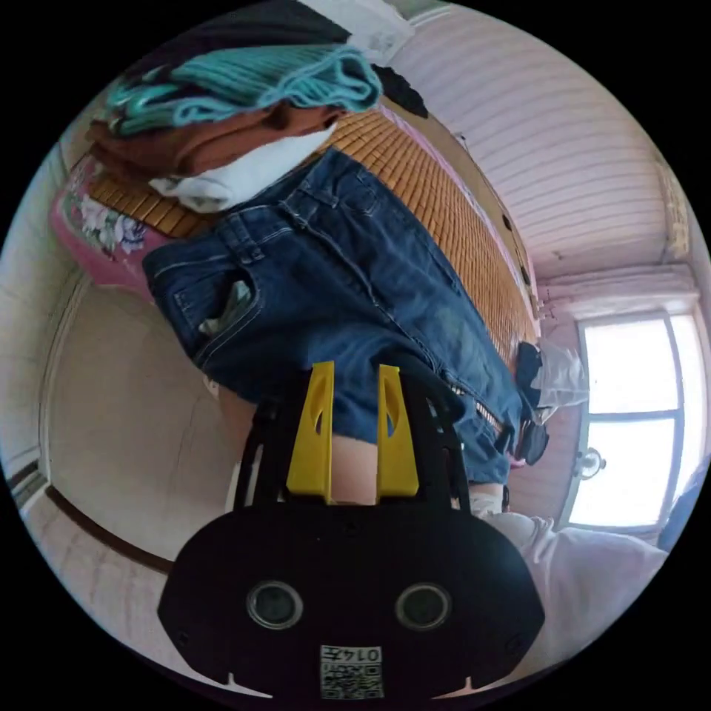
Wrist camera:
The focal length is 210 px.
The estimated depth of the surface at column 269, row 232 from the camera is 0.217m.
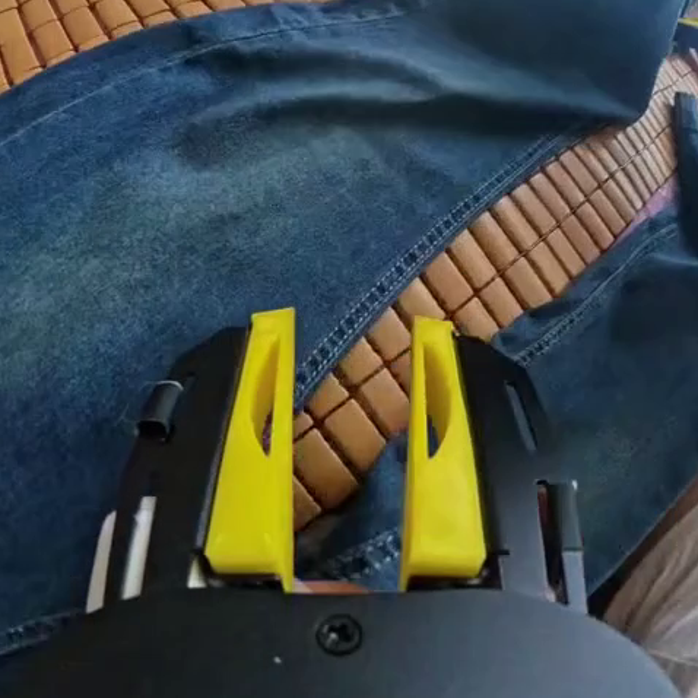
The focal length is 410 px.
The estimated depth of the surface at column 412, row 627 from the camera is 0.050m.
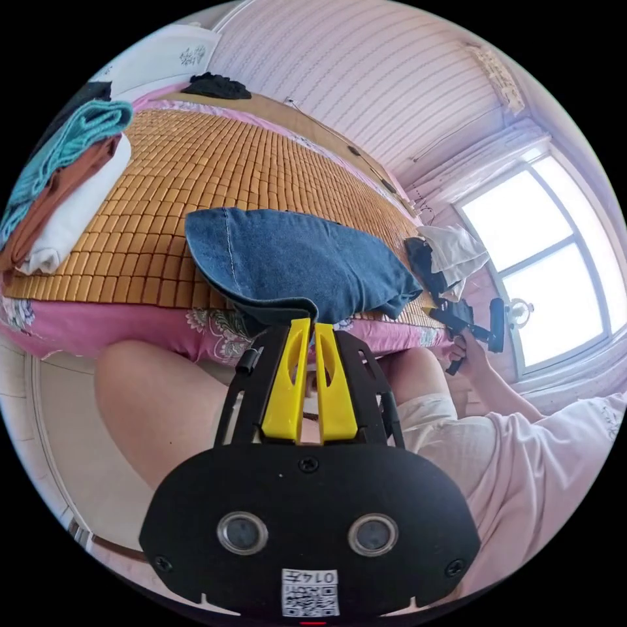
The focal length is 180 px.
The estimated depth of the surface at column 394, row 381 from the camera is 0.545m.
